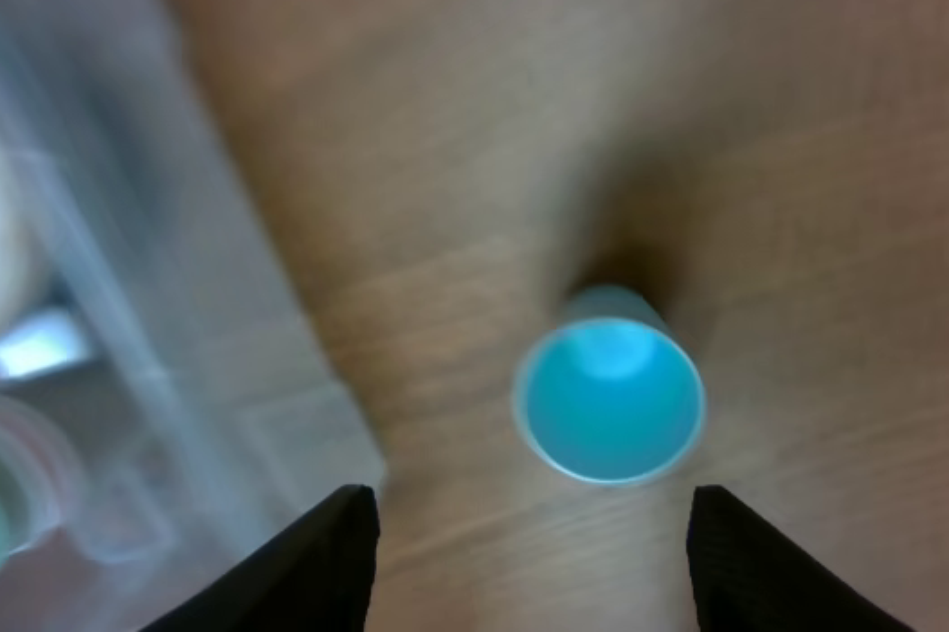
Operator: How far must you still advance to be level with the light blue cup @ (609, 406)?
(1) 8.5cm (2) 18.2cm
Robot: (2)
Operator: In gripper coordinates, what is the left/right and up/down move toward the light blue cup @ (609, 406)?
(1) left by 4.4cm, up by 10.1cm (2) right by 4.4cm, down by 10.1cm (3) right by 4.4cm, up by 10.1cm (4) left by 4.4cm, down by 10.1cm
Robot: (2)
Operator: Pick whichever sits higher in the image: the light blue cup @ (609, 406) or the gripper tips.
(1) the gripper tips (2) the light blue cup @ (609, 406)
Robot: (2)
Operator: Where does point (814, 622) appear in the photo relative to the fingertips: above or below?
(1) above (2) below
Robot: (2)
